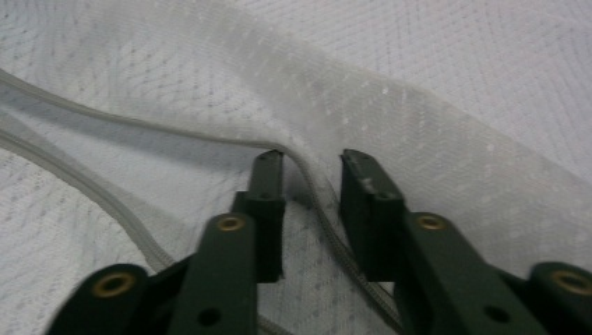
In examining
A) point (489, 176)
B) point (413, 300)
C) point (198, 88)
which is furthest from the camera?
point (198, 88)

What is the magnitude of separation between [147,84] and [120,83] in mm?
13

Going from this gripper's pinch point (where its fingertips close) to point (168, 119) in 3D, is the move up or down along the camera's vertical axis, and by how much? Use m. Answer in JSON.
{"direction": "up", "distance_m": 0.024}

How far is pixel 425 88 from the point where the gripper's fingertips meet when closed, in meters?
0.069

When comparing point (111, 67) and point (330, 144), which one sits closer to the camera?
point (330, 144)

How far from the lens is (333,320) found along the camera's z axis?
8.2cm

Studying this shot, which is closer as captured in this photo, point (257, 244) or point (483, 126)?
point (257, 244)

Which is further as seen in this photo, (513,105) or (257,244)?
(513,105)

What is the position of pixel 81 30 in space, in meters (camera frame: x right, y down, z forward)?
(-0.111, -0.071, 0.157)

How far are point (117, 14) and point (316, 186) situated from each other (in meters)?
0.149

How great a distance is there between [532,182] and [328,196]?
0.229 ft

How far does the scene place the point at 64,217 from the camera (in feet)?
0.306

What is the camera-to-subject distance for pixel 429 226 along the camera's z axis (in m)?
0.069

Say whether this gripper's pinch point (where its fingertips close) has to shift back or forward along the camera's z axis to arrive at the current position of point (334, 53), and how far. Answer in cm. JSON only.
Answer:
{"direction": "forward", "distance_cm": 3.5}

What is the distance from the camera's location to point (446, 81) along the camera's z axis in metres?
0.138

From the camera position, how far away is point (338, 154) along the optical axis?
10.6 cm

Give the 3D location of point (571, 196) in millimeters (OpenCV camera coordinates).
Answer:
(102, 11, 111)

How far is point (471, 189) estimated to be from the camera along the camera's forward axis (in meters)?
0.095

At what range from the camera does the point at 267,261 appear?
77 mm

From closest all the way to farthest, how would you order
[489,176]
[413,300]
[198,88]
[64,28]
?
[413,300] → [489,176] → [198,88] → [64,28]

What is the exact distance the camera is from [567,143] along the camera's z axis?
121mm

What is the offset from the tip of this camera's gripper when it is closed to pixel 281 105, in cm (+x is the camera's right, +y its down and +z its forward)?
(-1.4, -3.1, 0.6)

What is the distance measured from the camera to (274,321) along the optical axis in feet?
0.270

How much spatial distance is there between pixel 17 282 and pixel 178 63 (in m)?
0.100

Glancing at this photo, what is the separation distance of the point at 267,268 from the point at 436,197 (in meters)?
0.057

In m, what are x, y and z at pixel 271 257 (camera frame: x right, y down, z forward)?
(-0.006, 0.023, 0.076)
